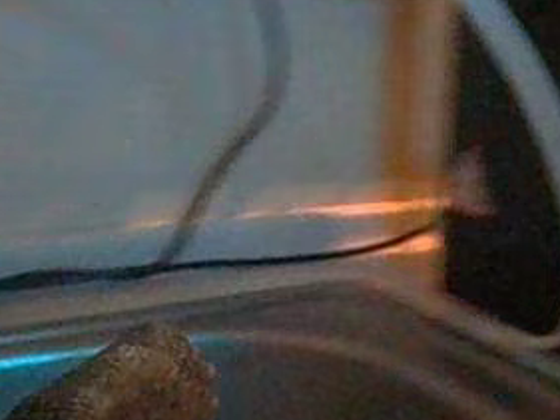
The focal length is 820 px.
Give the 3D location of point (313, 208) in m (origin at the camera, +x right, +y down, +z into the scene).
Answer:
(0.025, -0.001, 0.605)

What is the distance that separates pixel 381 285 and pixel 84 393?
476 millimetres

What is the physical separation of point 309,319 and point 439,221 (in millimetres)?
111

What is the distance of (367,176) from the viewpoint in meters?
0.623

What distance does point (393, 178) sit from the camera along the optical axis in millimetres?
634

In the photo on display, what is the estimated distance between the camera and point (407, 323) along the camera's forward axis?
1.591ft

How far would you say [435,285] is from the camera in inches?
20.96

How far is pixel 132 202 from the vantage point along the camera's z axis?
546 millimetres

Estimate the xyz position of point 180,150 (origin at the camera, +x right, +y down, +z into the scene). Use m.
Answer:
(-0.065, -0.038, 0.552)

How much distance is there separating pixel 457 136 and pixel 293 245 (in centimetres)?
15.7

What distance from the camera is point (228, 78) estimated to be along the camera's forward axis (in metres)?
0.553

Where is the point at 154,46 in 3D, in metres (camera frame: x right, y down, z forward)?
(-0.077, -0.100, 0.527)

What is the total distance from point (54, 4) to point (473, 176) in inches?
10.38

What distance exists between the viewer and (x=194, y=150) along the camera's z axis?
1.823 ft

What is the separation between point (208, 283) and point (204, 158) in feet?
0.279

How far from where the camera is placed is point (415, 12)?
1.970 ft

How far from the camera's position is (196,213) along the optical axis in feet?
1.860

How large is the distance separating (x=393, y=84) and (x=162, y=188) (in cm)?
19.1
